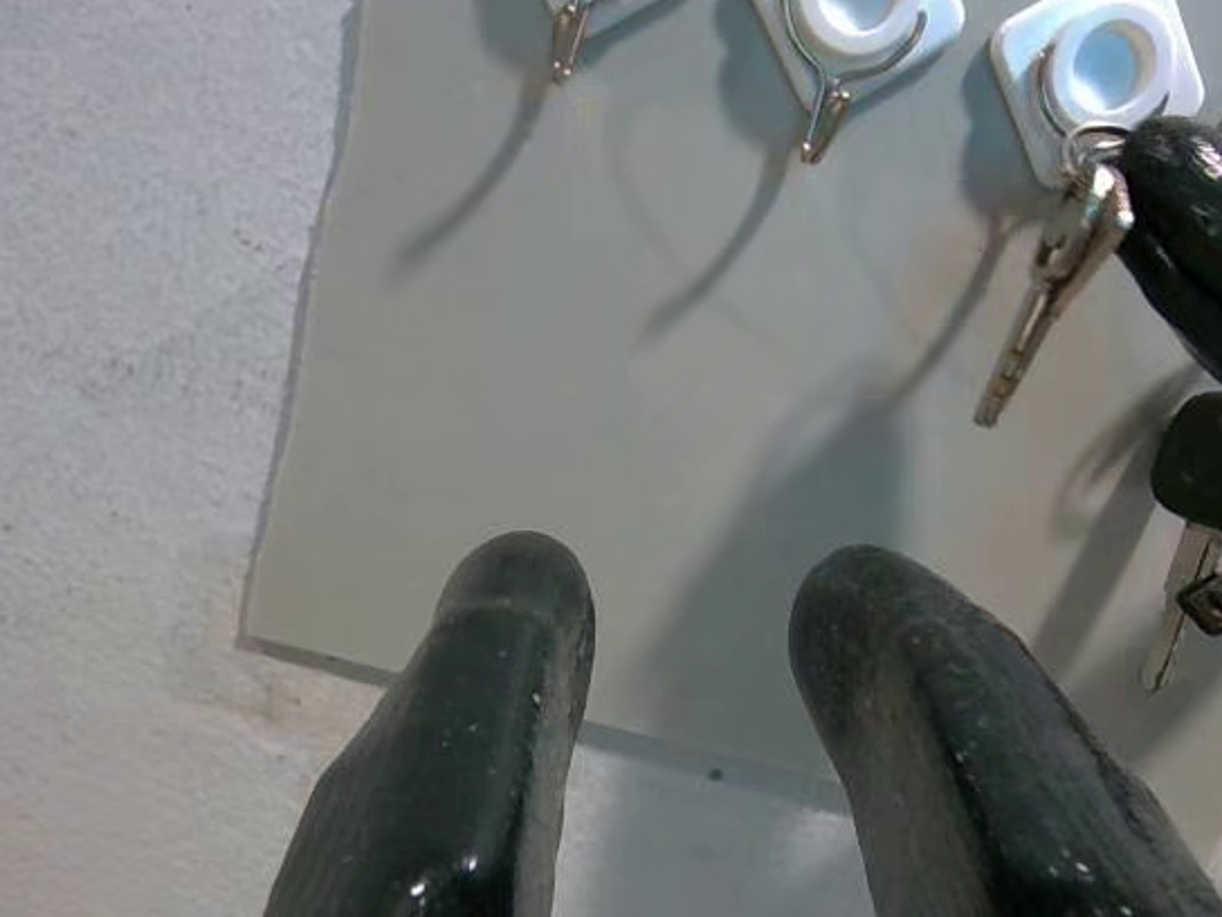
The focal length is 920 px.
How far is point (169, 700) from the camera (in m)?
0.264
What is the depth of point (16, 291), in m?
0.231
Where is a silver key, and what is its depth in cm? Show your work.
Pixel: (1198, 554)
Endpoints: (1150, 690), (1208, 527)
Span in pixels = √((1208 - 1150)² + (690 - 527)²) = 173 px
Physical span ≈ 4.4 cm
Distance from the camera = focal length × physical span / span in pixels = 920 × 4.4 / 173 = 23.4 cm
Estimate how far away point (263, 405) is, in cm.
23.9
